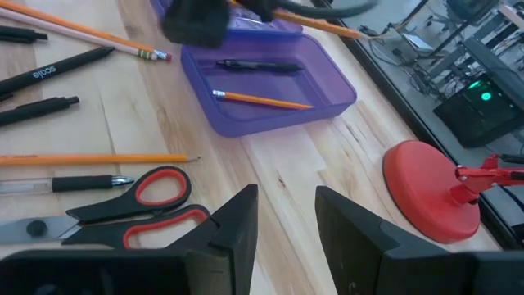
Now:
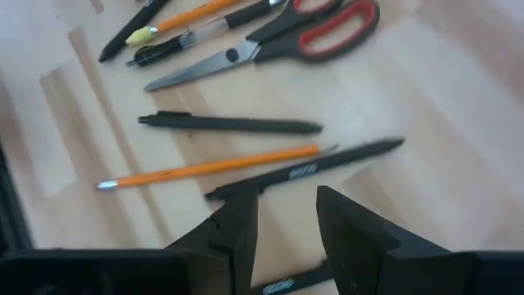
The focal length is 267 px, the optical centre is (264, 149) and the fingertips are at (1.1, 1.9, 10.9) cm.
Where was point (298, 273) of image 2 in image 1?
out of view
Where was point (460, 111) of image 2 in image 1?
out of view
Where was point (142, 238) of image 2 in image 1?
out of view
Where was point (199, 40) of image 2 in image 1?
[9, 193]
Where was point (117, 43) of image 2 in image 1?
out of view
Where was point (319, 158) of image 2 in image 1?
out of view
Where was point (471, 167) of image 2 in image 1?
out of view
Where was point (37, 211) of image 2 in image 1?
out of view
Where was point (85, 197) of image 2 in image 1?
out of view
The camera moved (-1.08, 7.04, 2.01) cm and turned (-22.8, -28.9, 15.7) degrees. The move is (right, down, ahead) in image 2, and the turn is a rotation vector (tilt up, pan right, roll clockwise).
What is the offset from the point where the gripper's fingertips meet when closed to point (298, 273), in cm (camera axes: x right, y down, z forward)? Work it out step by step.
Match in image 1: out of view, so can't triangulate
Depth by eye: about 17.9 cm
Right of the camera = (x - centre x) * depth / focal length = (298 - 264) * 17.9 / 267 = 2.3 cm
Down from the camera = (y - centre y) * depth / focal length = (273 - 149) * 17.9 / 267 = 8.3 cm
From the fingertips = (right, down, depth) - fingertips = (2.3, 8.3, 17.9) - (1.1, 1.9, 10.9) = (1.2, 6.4, 7.0) cm
Would closing now pinch that exact spot? no
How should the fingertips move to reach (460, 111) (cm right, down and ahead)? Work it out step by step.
Match in image 1: out of view, so can't triangulate
Depth by eye: about 18.6 cm
Right of the camera: about 13.9 cm
Down from the camera: about -2.7 cm
From the fingertips = (right, down, depth) - fingertips = (13.9, -2.7, 18.6) - (1.1, 1.9, 10.9) = (12.8, -4.6, 7.7) cm
Would closing now pinch that exact spot? no
